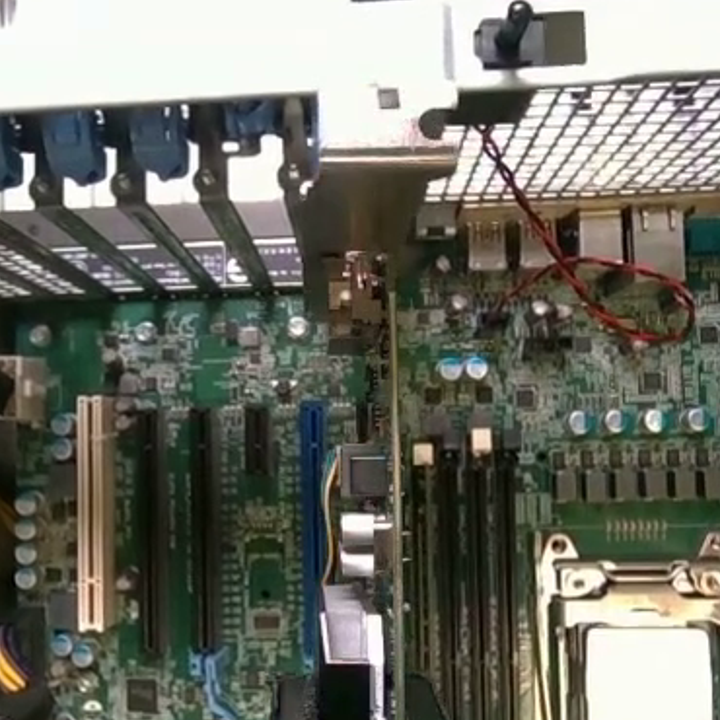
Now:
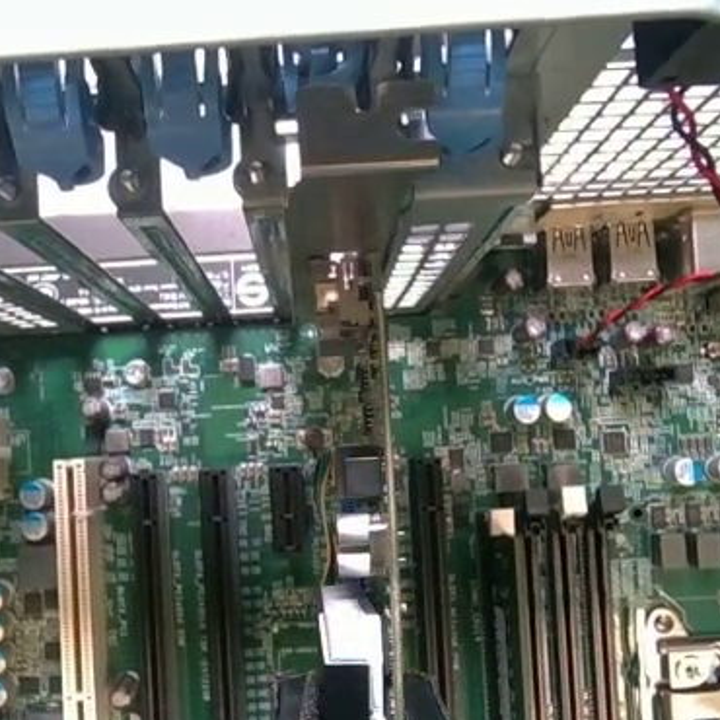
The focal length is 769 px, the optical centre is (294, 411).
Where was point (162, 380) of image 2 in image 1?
[165, 338]
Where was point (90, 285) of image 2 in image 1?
[111, 262]
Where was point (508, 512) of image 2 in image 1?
[428, 446]
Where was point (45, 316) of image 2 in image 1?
[75, 284]
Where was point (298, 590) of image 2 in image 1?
[266, 508]
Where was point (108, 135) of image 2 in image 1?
[110, 151]
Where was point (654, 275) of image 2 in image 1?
[553, 263]
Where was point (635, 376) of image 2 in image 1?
[540, 345]
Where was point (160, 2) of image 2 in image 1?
[128, 80]
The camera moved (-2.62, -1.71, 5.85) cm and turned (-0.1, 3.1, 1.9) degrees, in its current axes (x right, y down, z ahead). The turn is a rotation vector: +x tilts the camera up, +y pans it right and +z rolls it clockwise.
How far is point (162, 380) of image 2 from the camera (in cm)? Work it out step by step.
In image 1: (165, 338)
Lens distortion: small
Corrected for the turn = (165, 338) rotated by (0.1, -3.1, -1.9) degrees = (119, 341)
Disparity in x = 119 - 162 = -43 px
Pixels from centre = 119 - 294 = -175 px
Depth = (focal length * move right - pixels from centre * move ahead) / disparity = (769 * (-2.62) - (-175) * 5.85) / (-43) = (-2014.78 - (-1023.75)) / (-43) = -991.03 / (-43) = 23.0 cm
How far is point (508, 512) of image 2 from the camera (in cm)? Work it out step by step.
In image 1: (428, 446)
Lens distortion: small
Corrected for the turn = (428, 446) rotated by (0.1, -3.1, -1.9) degrees = (387, 441)
Disparity in x = 387 - 508 = -121 px
Pixels from centre = 387 - 294 = 93 px
Depth = (focal length * move right - pixels from centre * move ahead) / disparity = (769 * (-2.62) - 93 * 5.85) / (-121) = (-2014.78 - 544.05) / (-121) = -2558.83 / (-121) = 21.1 cm
